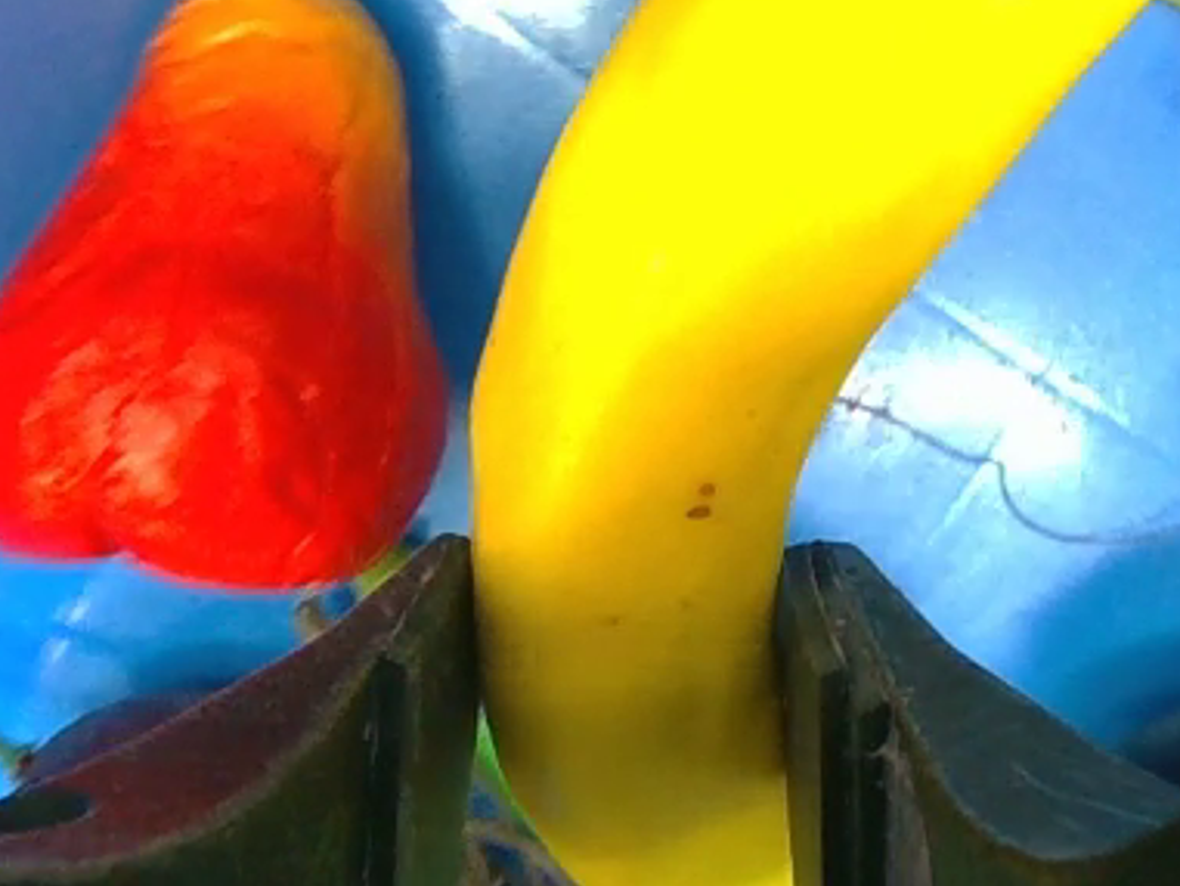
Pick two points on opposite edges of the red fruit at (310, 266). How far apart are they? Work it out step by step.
Actual size ≈ 4.3 cm
Edges: (104, 139), (434, 342)
Size in pixels = √((434 - 104)² + (342 - 139)²) = 387 px
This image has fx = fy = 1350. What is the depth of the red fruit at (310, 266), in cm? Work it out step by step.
Distance = focal length × actual size / size in pixels = 1350 × 4.3 / 387 = 15.0 cm
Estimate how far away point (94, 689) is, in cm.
21.7
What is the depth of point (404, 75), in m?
0.19
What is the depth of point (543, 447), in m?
0.12
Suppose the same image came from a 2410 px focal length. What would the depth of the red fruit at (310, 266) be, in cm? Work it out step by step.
Distance = focal length × actual size / size in pixels = 2410 × 4.3 / 387 = 26.8 cm
